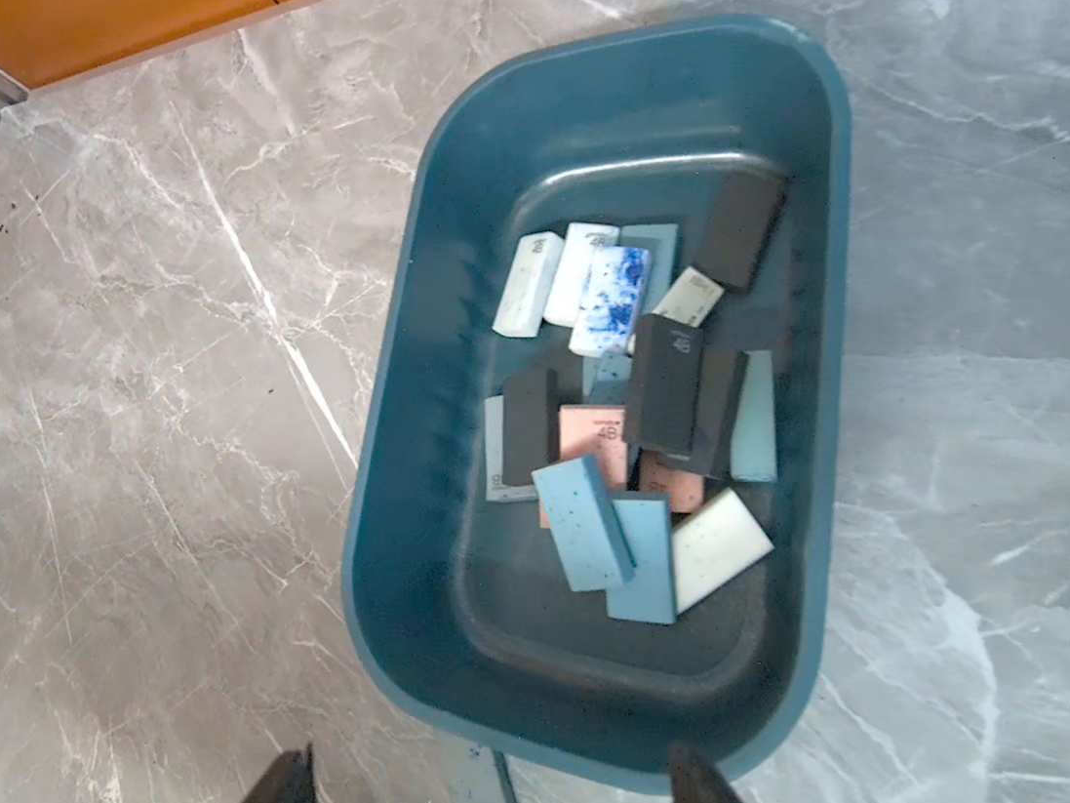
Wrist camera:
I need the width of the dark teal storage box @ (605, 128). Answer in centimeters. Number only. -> 16.3
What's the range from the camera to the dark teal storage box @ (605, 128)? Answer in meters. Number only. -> 0.293
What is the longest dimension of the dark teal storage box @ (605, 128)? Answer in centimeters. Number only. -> 24.5
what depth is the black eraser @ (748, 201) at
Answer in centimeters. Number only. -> 27.0
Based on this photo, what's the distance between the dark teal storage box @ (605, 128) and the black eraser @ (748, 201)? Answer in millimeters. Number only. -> 70
